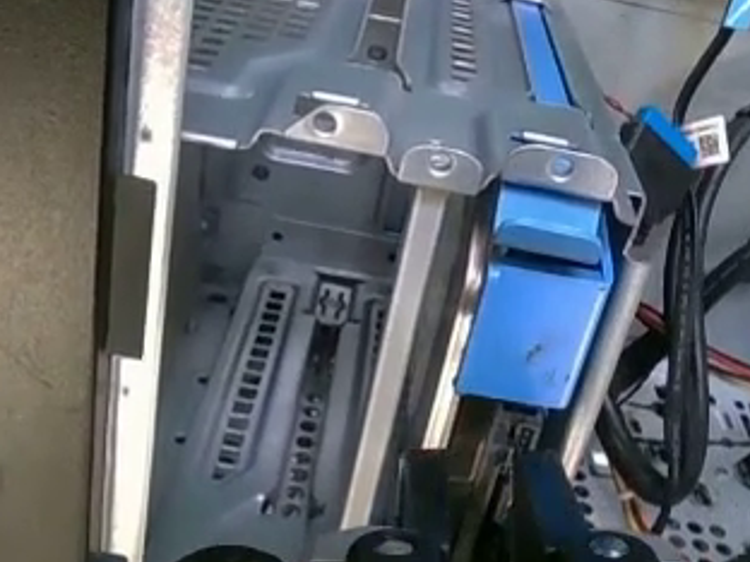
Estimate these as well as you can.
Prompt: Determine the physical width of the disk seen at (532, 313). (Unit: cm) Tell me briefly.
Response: To grasp the disk seen at (532, 313), the gripper must open about 2.1 centimeters.

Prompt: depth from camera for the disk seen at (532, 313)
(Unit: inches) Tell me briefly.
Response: The estimated depth of the disk seen at (532, 313) from the camera is 6.2 inches.

